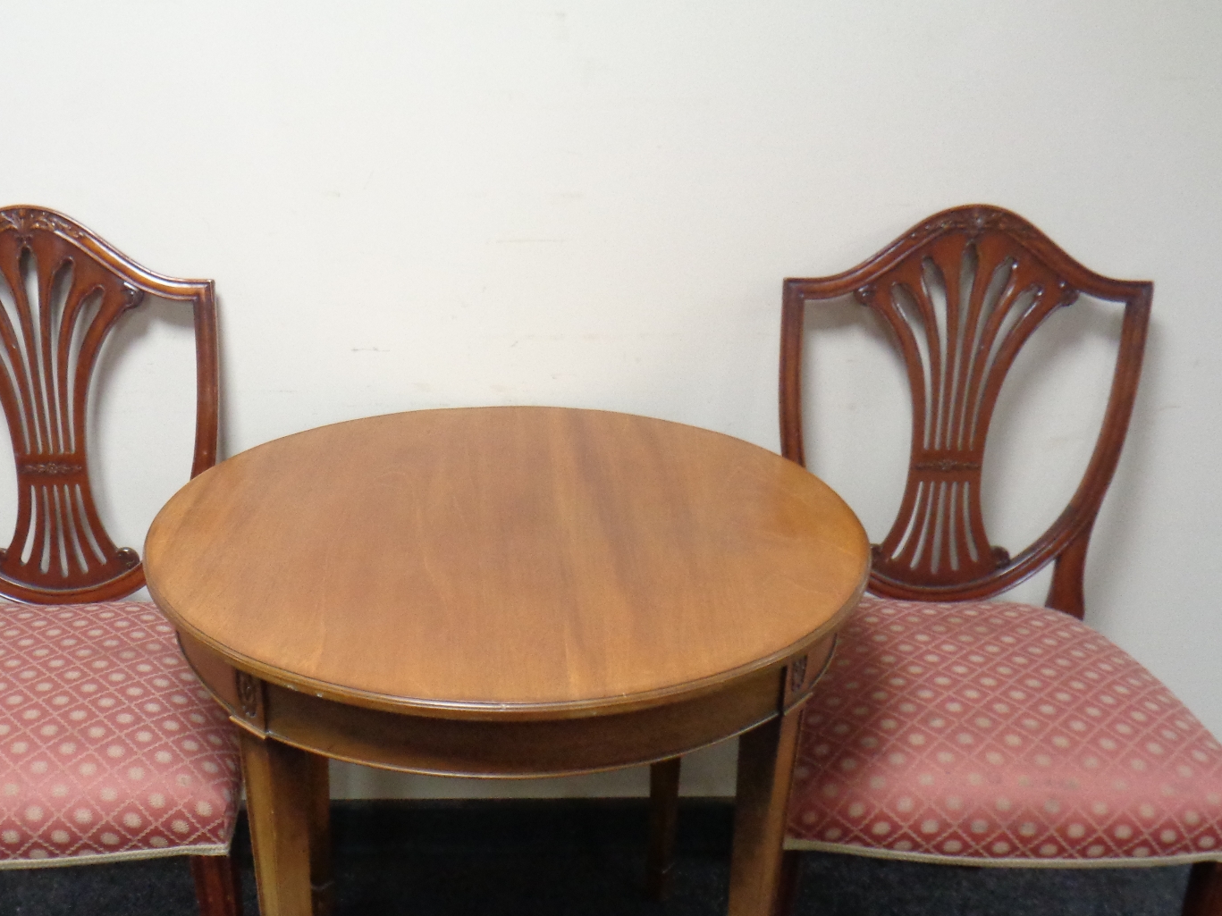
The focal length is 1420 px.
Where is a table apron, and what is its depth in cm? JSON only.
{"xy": [509, 735], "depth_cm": 120.6}
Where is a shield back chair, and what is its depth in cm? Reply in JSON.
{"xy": [12, 670], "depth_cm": 163.3}
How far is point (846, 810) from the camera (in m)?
1.50
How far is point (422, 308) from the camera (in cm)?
180.8
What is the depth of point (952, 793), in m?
1.49
